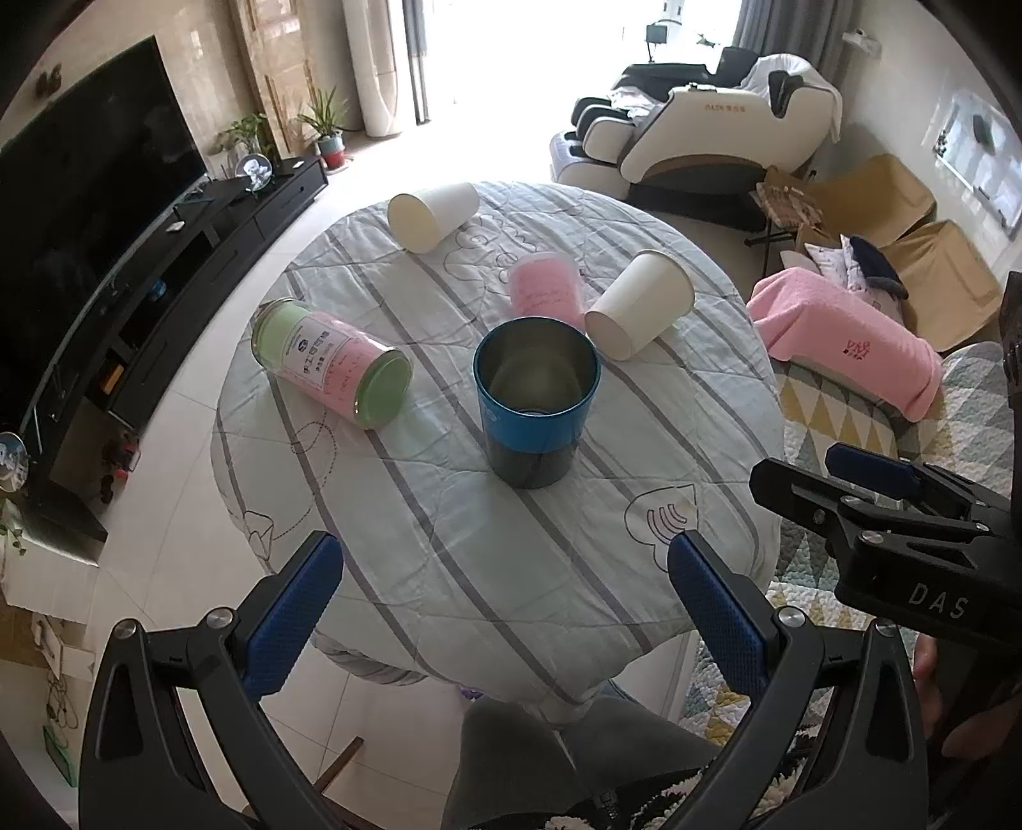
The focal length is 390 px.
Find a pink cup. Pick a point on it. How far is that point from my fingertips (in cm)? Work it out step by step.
Where the fingertips would meet: at (501, 523), depth: about 13.1 cm
Pink cup: at (547, 291), depth: about 29.6 cm
Forward = object depth - fingertip depth = 29.6 - 13.1 = 16.5 cm
Right of the fingertips: about 3.5 cm
Down from the fingertips: about -13.6 cm
Distance = sqrt(forward^2 + right^2 + down^2) = sqrt(16.5^2 + 3.5^2 + (-13.6)^2) = 21.7 cm
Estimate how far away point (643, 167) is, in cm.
135.4
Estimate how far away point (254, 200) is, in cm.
133.0
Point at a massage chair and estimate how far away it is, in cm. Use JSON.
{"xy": [703, 128], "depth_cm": 110.5}
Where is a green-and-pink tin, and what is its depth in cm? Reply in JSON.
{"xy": [329, 361], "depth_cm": 25.4}
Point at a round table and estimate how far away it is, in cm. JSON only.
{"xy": [511, 562], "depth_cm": 25.1}
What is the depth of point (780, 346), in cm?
69.0
